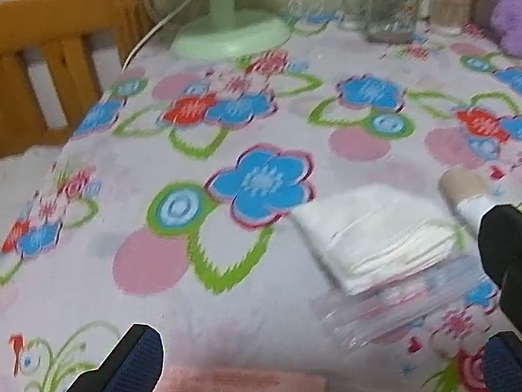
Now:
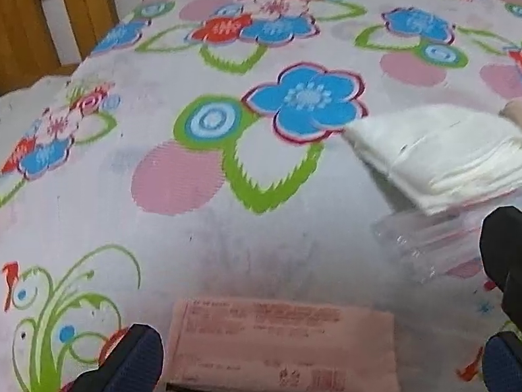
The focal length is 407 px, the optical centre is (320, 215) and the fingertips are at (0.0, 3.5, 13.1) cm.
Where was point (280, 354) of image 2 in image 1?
out of view
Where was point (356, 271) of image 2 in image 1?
[295, 342]
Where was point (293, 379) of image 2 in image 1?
out of view
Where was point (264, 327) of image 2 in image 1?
[219, 390]
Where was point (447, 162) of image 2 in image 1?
[369, 247]
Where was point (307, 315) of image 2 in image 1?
[253, 380]
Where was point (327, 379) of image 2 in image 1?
out of view
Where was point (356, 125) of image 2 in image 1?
[299, 210]
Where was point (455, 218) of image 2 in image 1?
[379, 294]
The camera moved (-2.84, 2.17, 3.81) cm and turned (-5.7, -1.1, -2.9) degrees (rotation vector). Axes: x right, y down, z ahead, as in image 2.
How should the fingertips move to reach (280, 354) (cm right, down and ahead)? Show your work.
Same point in image 1: out of view, so can't triangulate
Estimated depth ≈ 15.0 cm
Right of the camera ≈ -1.5 cm
Down from the camera ≈ 5.4 cm
Offset = (right, down, depth) - fingertips = (-1.5, 5.4, 15.0) - (0.0, 3.5, 13.1) = (-1.5, 1.9, 1.9) cm
Would the fingertips close on that exact spot? no
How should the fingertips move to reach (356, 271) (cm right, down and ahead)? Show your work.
Same point in image 1: (295, 342)
Lens distortion: small
With the camera's turn undone = (295, 342) rotated by (5.7, 1.1, 2.9) degrees = (298, 297)
Shift in x = 298 - 356 = -58 px
Pixels from centre = 298 - 320 = -22 px
Depth = (focal length * move right - pixels from centre * move ahead) / shift = (407 * (-2.84) - (-22) * 3.81) / (-58) = (-1155.88 - (-83.82)) / (-58) = -1072.06 / (-58) = 18.5 cm
Right of the camera = (x - centre x) * depth / focal length = (356 - 320) * 18.5 / 407 = 1.6 cm
Down from the camera = (y - centre y) * depth / focal length = (271 - 215) * 18.5 / 407 = 2.5 cm
Offset = (right, down, depth) - fingertips = (1.6, 2.5, 18.5) - (0.0, 3.5, 13.1) = (1.6, -1.0, 5.4) cm
Would the fingertips close on that exact spot? no
